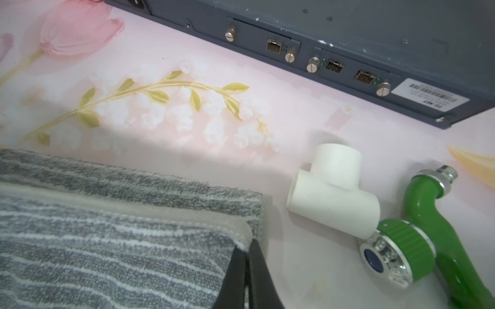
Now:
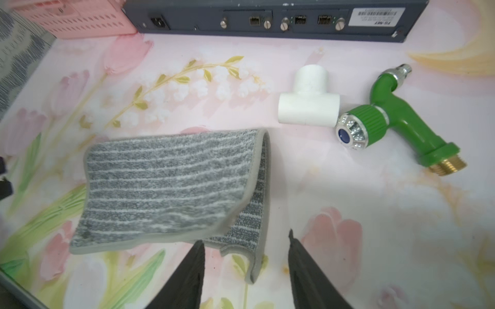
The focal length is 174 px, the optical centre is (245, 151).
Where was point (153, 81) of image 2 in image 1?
[114, 85]
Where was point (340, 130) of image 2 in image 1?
[367, 251]
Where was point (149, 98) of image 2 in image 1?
[103, 110]
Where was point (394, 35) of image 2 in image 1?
[438, 120]
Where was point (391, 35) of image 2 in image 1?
[435, 119]
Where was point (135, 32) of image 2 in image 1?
[99, 0]
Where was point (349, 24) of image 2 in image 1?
[393, 91]
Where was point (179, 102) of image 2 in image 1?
[147, 130]
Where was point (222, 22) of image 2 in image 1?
[228, 34]
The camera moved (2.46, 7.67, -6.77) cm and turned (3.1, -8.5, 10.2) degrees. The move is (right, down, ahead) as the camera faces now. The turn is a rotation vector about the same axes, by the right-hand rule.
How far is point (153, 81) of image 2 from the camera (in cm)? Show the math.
Same point in image 1: (114, 85)
Lens distortion: small
With the camera's turn undone = (114, 85) rotated by (-3.1, 8.5, -10.2) degrees = (145, 120)
Disparity in y = 120 - 81 = 39 px
Pixels from centre = 120 - 151 = -31 px
Depth = (focal length * move down - pixels from centre * move ahead) / disparity = (174 * 7.67 - (-31) * (-6.77)) / 39 = (1334.58 - 209.87) / 39 = 1124.71 / 39 = 28.8 cm
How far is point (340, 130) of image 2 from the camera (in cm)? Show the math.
Same point in image 1: (367, 251)
Lens distortion: small, but non-square pixels can throw off triangulation
Estimated depth ~ 17.8 cm
